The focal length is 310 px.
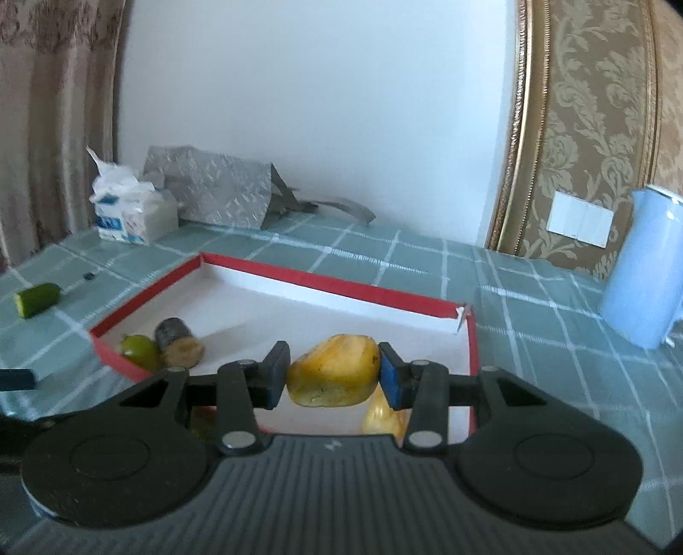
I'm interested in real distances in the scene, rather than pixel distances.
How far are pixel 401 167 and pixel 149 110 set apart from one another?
86.7 cm

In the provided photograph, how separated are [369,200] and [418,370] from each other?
728mm

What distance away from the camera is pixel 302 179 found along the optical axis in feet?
2.687

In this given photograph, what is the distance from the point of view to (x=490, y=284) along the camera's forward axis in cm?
44.5

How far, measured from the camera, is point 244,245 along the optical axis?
0.488 m

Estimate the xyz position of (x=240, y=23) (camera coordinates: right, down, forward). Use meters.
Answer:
(-0.260, -0.705, 0.678)

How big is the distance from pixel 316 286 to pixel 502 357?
0.220 metres

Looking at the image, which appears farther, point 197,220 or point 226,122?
point 226,122

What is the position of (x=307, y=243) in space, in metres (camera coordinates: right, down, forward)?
(-0.039, -0.043, 0.511)

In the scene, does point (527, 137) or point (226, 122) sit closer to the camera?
point (527, 137)

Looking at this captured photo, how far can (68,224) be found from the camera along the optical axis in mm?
843

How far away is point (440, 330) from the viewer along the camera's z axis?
0.321 m

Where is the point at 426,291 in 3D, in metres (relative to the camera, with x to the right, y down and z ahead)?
(0.127, 0.028, 0.413)

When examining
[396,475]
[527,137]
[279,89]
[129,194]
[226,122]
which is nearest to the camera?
[396,475]

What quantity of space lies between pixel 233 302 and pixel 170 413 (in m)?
0.292

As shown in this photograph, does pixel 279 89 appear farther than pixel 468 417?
Yes

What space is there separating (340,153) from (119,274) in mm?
584

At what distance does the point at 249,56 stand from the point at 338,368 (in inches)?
35.40

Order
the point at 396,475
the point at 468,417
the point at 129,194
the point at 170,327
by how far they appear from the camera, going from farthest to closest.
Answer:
the point at 129,194, the point at 170,327, the point at 468,417, the point at 396,475

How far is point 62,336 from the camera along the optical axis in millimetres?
248

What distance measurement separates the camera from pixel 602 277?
57.2 cm

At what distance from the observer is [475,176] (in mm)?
685

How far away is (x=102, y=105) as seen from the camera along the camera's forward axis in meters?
0.835
